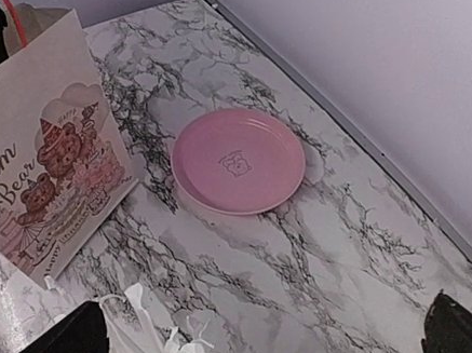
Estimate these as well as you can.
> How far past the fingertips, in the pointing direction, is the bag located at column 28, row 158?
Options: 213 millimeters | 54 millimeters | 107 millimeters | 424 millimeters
213 millimeters
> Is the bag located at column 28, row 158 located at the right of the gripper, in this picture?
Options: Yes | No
No
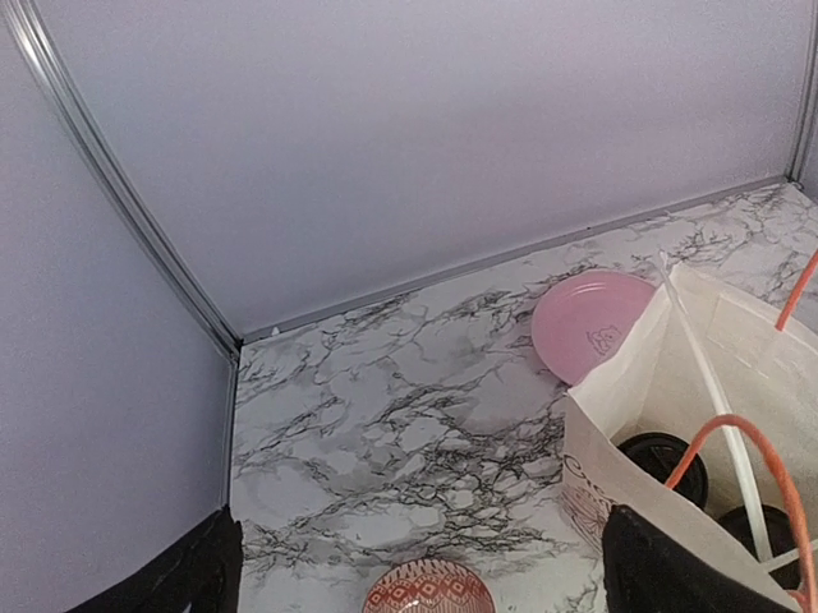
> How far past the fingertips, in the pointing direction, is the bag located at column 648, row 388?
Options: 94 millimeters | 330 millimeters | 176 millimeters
176 millimeters
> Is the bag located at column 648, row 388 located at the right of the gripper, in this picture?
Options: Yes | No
Yes
